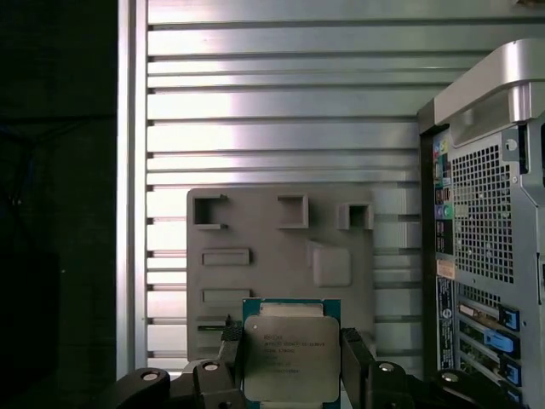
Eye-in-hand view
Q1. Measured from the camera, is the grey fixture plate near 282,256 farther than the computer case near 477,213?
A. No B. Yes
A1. B.

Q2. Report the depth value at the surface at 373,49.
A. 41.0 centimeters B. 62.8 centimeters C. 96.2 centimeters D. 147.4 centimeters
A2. A.

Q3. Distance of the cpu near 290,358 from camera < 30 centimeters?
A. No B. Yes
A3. B.

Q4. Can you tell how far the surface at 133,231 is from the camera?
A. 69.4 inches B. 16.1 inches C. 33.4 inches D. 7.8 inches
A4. B.

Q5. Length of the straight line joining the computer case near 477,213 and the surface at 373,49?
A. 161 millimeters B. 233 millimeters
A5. B.

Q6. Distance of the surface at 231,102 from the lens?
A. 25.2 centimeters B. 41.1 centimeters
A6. B.

